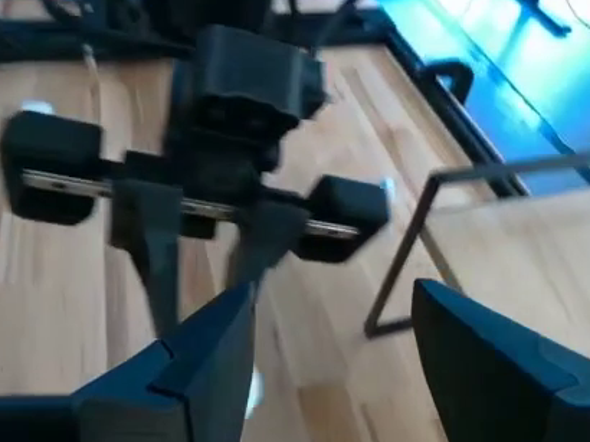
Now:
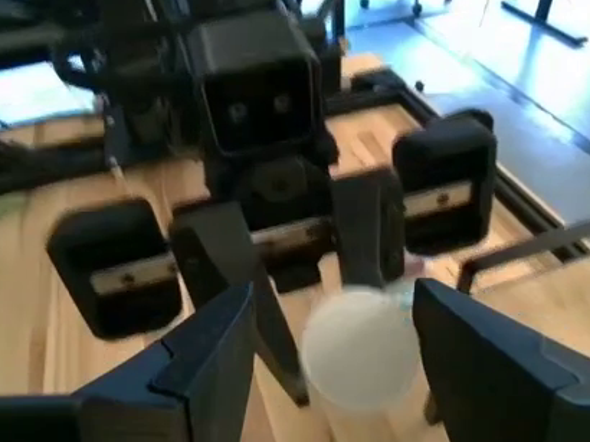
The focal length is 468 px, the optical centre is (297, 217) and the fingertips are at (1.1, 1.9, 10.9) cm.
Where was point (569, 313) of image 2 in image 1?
[515, 241]
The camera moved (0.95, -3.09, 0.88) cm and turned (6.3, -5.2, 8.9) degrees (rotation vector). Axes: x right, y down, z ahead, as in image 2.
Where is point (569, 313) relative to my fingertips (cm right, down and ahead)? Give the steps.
Same point in image 1: (515, 241)
Lens distortion: small
Corrected for the turn = (515, 241) rotated by (-6.3, 5.2, -8.9) degrees = (576, 256)
Shift in y = 256 − 313 = -57 px
Pixels from centre = 256 − 217 = 39 px
Depth = (focal length × move down − pixels from centre × move ahead) ÷ shift = (468 × (-3.09) − 39 × 0.88) ÷ (-57) = (-1446.12 − 34.32) ÷ (-57) = -1480.44 ÷ (-57) = 26.0 cm
Right of the camera = (x − centre x) × depth ÷ focal length = (569 − 297) × 26.0 ÷ 468 = 15.1 cm
Down from the camera = (y − centre y) × depth ÷ focal length = (313 − 217) × 26.0 ÷ 468 = 5.3 cm
From the fingertips = (right, down, depth) − fingertips = (15.1, 5.3, 26.0) − (1.1, 1.9, 10.9) = (14.0, 3.4, 15.1) cm
Between the fingers? no
